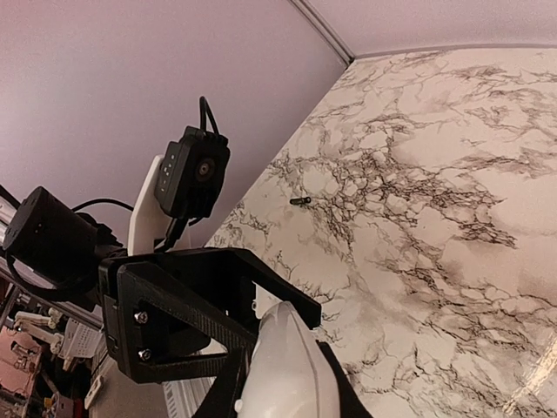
<question>What distance is the spot at pixel column 169, row 86 from the camera at?</question>
<answer>62.3 centimeters</answer>
<question>The spot at pixel column 281, row 198 nearer to the lens than the spot at pixel column 499, row 217? Yes or no?</question>
<answer>no</answer>
<question>How far is the spot at pixel column 296, row 190 from where the picture was taken?</question>
<answer>54.3 centimeters</answer>
<question>does the spot at pixel column 470, row 100 exceed 20 centimeters in distance from the camera
Yes or no?</question>
<answer>yes</answer>
<question>Tell me if the spot at pixel column 459, row 263 is nearer to the camera than 10 centimeters. Yes or no?</question>
<answer>no</answer>
